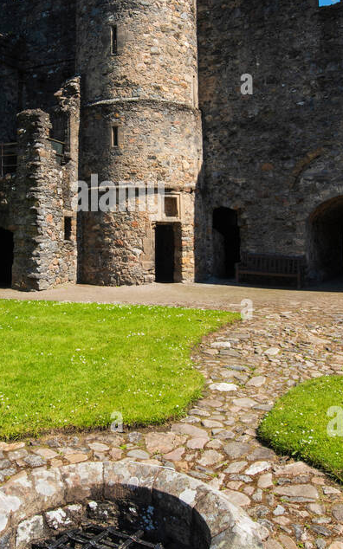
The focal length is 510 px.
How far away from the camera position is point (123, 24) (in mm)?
19044

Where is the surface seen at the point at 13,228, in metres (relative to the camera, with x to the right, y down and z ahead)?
(-5.68, -1.69, 17.55)

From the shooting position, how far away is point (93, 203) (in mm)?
19453

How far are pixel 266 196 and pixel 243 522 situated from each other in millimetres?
18623

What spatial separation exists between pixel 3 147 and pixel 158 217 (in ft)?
23.7

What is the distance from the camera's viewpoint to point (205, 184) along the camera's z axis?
22.4m

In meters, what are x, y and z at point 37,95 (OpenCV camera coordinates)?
(-6.64, -8.91, 23.96)

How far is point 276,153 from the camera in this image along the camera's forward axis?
21.1 meters

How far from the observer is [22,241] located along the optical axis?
56.8 ft

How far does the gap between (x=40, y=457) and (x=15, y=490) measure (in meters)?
1.06

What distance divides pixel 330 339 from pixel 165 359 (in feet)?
11.7

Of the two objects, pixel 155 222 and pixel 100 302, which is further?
pixel 155 222

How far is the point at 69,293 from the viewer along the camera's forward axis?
16848 mm

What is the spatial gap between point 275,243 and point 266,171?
3.02 m

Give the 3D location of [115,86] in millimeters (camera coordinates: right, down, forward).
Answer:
(-2191, -7371, 19099)

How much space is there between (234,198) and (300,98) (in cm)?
481

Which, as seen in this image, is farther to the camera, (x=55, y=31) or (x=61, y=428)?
(x=55, y=31)

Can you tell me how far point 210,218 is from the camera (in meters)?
22.4

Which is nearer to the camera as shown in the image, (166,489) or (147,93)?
(166,489)

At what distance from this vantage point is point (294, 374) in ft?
25.7

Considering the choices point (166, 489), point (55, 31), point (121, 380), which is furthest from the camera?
point (55, 31)

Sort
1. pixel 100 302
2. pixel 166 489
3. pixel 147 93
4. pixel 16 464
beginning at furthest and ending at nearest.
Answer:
pixel 147 93, pixel 100 302, pixel 16 464, pixel 166 489

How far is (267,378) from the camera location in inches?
301
